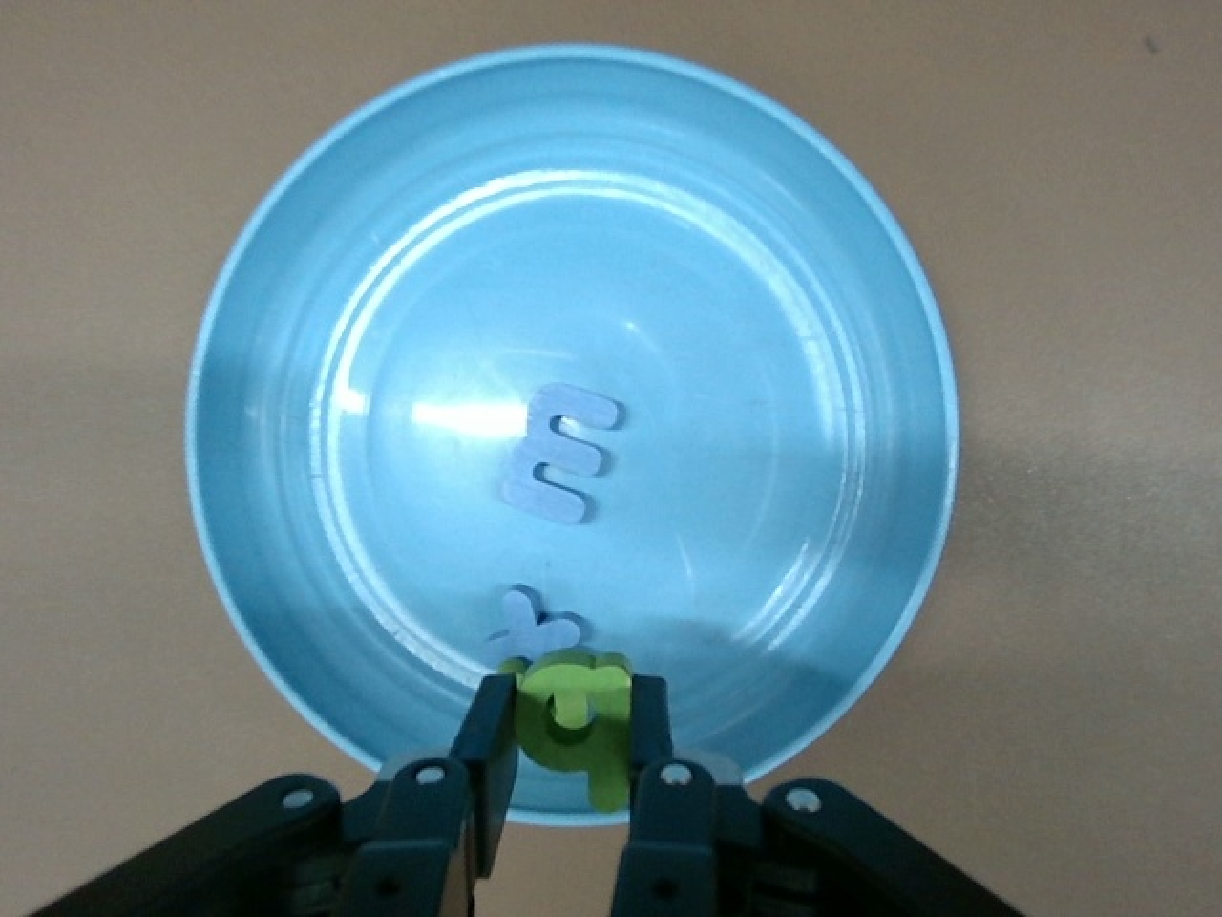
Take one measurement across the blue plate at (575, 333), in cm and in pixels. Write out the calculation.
True span ≈ 19.6 cm
Edges: (190, 397), (955, 420)
Apparent span = √((955 − 190)² + (420 − 397)²) = 765 px
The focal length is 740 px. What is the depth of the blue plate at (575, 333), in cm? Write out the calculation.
Depth = focal length × true span ÷ apparent span = 740 × 19.6 ÷ 765 = 19.0 cm
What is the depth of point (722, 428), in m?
0.206
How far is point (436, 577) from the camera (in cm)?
21.4
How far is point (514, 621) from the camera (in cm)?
20.7
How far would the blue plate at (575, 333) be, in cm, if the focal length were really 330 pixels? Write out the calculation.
Depth = focal length × true span ÷ apparent span = 330 × 19.6 ÷ 765 = 8.5 cm
